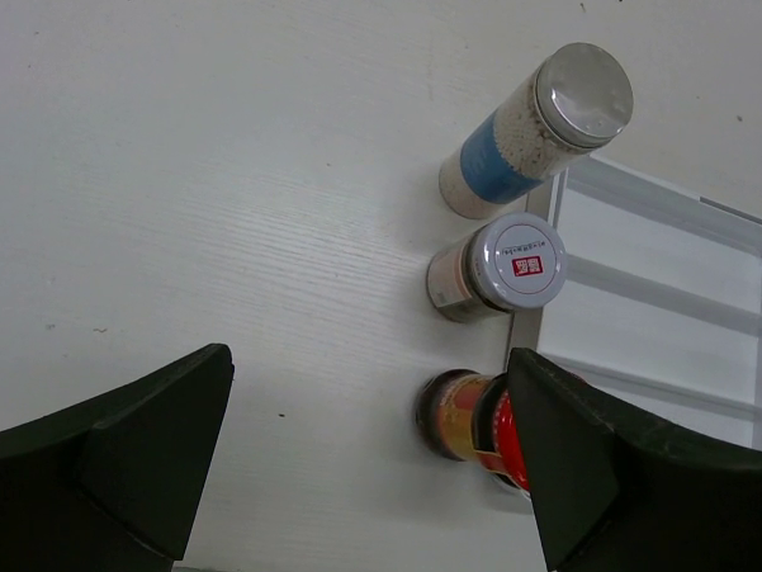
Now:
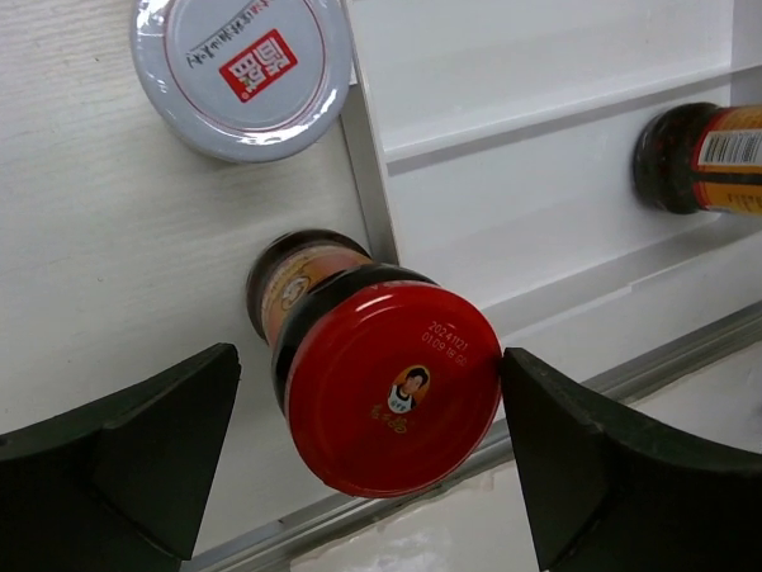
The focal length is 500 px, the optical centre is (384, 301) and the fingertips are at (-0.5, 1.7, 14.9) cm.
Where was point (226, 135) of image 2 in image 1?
[503, 284]
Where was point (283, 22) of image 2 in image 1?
[543, 255]
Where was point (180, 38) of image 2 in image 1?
[504, 242]
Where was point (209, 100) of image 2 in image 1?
[503, 269]
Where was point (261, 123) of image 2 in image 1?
[518, 288]
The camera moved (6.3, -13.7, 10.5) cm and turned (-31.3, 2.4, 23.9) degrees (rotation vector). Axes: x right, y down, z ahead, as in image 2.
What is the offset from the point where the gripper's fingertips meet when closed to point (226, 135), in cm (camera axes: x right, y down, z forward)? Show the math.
In image 1: (503, 284)
Lens distortion: small
Without the rotation = (503, 284) rotated by (31.3, -2.4, -23.9) degrees = (419, -74)
Disparity in y = -74 − 135 = -209 px
Pixels from centre = -74 − 301 = -375 px
Depth = (focal length × move down − pixels from centre × move ahead) / disparity = (500 × (-13.7) − (-375) × 10.5) / (-209) = (-6850 − (-3937.5)) / (-209) = -2912.5 / (-209) = 13.9 cm
Right of the camera = (x − centre x) × depth / focal length = (226 − 384) × 13.9 / 500 = -4.4 cm
Down from the camera = (y − centre y) × depth / focal length = (135 − 301) × 13.9 / 500 = -4.6 cm
From the fingertips = (right, down, depth) − fingertips = (-4.4, -4.6, 13.9) − (-0.5, 1.7, 14.9) = (-3.9, -6.3, -1.0) cm
If I closed now, would that point be between the fingertips? no
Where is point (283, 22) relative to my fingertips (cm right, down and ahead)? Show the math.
In image 1: (543, 255)
Lens distortion: small
Without the rotation = (543, 255) rotated by (31.3, -2.4, -23.9) degrees = (453, -140)
Disparity in x = 453 − 283 = 170 px
Pixels from centre = 453 − 384 = 69 px
Depth = (focal length × move right − pixels from centre × move ahead) / disparity = (500 × 6.3 − 69 × 10.5) / 170 = (3150 − 724.5) / 170 = 2425.5 / 170 = 14.3 cm
Right of the camera = (x − centre x) × depth / focal length = (283 − 384) × 14.3 / 500 = -2.9 cm
Down from the camera = (y − centre y) × depth / focal length = (22 − 301) × 14.3 / 500 = -8.0 cm
From the fingertips = (right, down, depth) − fingertips = (-2.9, -8.0, 14.3) − (-0.5, 1.7, 14.9) = (-2.4, -9.7, -0.6) cm
If I closed now, would that point be between the fingertips? no
